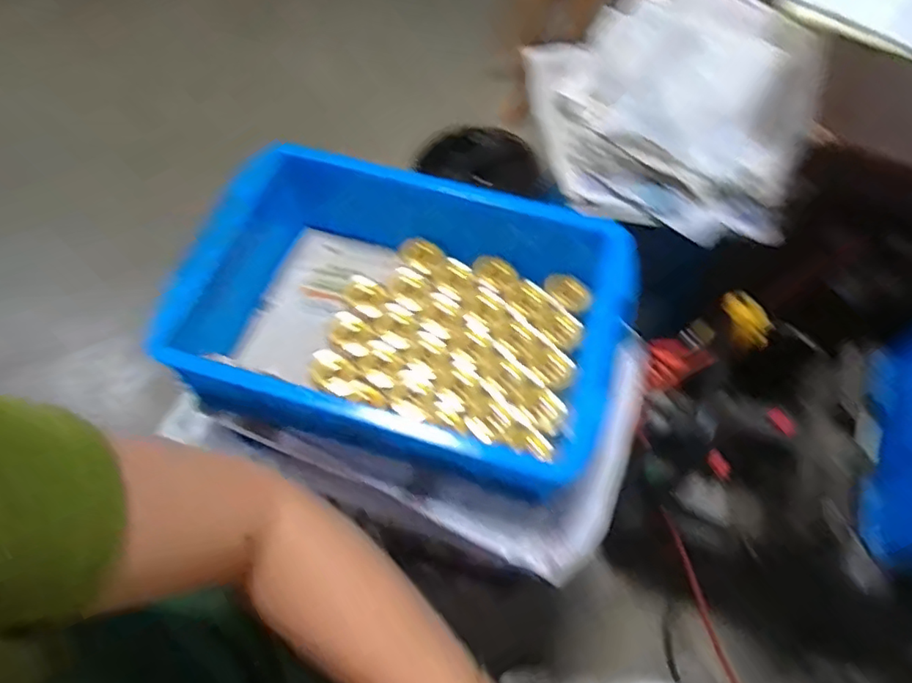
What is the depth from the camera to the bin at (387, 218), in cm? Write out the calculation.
Edges: (179, 266), (609, 388)
Real span parallel to the image plane ≈ 40.4 cm
Span in the image = √((609 − 179)² + (388 − 266)²) = 447 px
Focal length ≈ 570 px
Depth = focal length × real span / span in the image = 570 × 40.4 / 447 = 51.5 cm
